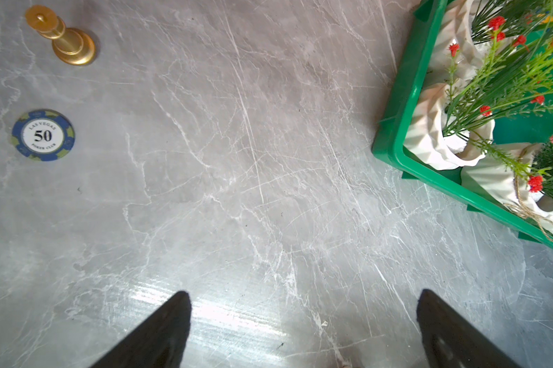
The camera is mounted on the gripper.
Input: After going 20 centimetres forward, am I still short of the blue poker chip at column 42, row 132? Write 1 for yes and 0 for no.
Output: 0
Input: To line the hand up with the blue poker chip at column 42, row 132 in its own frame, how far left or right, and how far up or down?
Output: 9 inches to the left and 1 inch up
